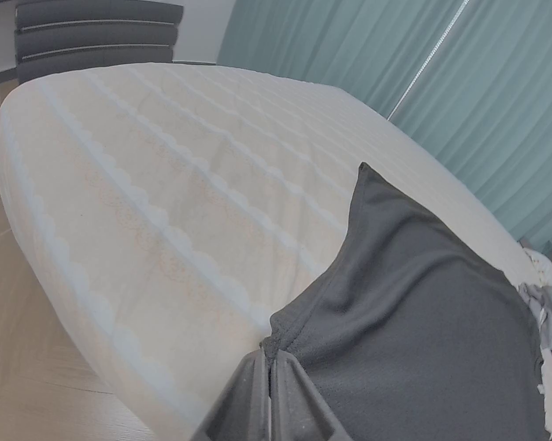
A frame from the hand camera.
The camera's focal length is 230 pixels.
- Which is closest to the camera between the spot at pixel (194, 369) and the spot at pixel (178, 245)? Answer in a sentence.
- The spot at pixel (194, 369) is closer.
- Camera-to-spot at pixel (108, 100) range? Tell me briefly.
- About 0.250 meters from the camera.
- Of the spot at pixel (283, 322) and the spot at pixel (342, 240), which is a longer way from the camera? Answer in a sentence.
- I think the spot at pixel (342, 240).
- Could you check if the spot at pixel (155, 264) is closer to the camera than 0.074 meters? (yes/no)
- no
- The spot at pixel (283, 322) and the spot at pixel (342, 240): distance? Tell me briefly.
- Straight line: 0.128 meters.
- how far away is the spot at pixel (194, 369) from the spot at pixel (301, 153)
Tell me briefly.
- approx 0.310 meters
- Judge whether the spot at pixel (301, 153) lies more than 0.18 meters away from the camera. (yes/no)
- yes
